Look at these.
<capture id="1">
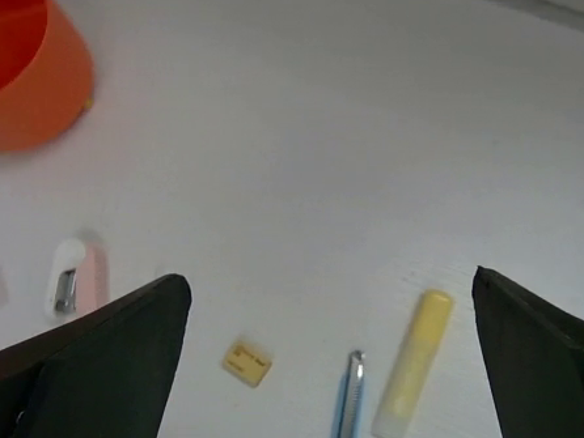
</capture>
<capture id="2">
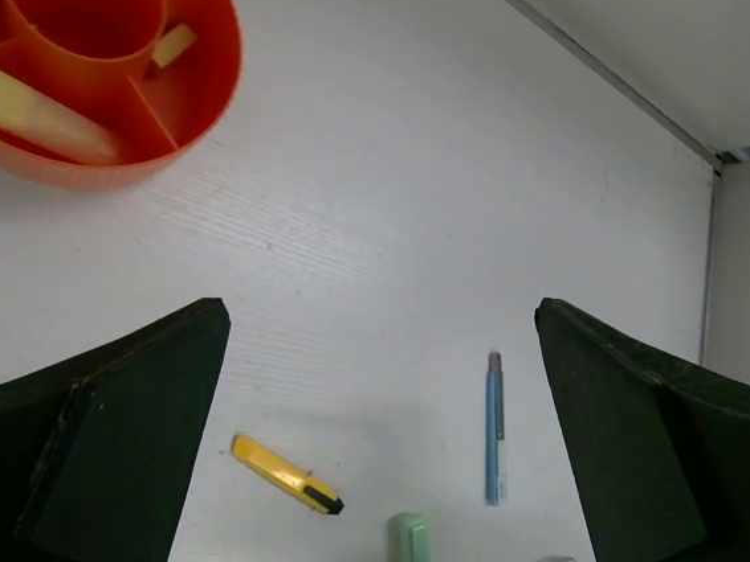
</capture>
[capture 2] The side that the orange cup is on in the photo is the left.
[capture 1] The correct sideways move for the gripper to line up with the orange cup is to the left.
